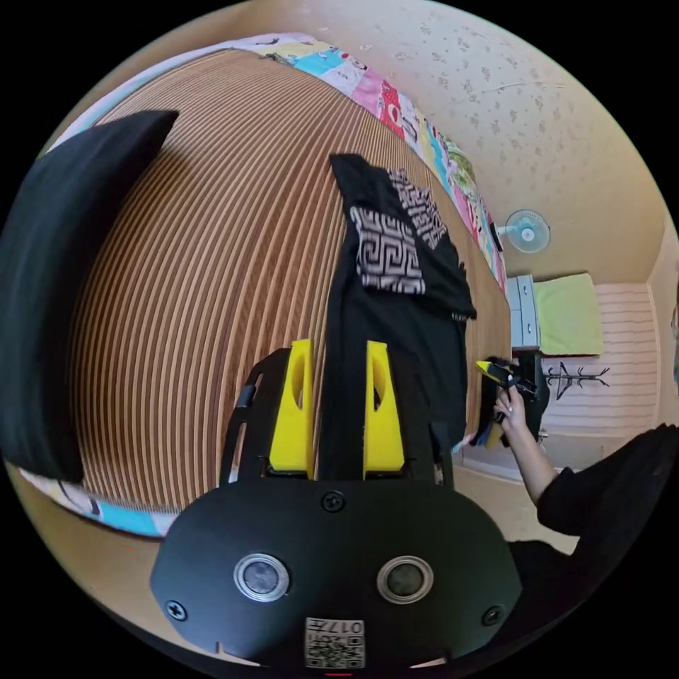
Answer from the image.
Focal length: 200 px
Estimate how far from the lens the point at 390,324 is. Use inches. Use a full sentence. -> Measured from the camera, the point at 390,324 is 10.7 inches away.
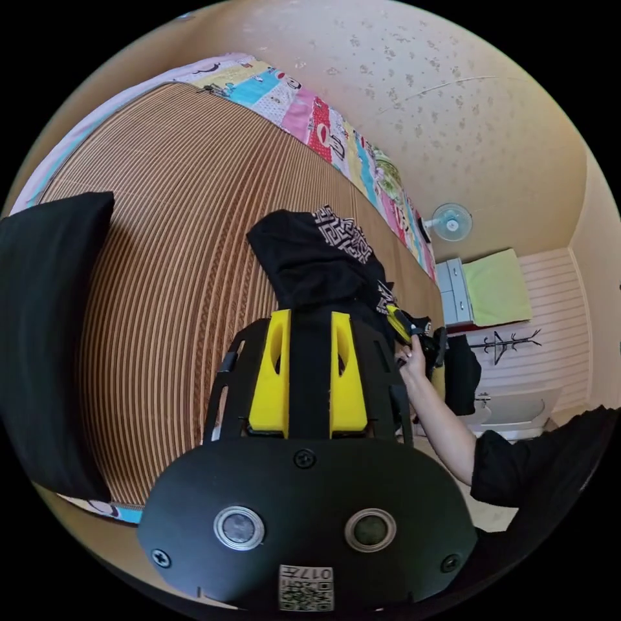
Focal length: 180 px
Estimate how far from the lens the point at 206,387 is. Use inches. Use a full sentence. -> Measured from the camera, the point at 206,387 is 7.8 inches away.
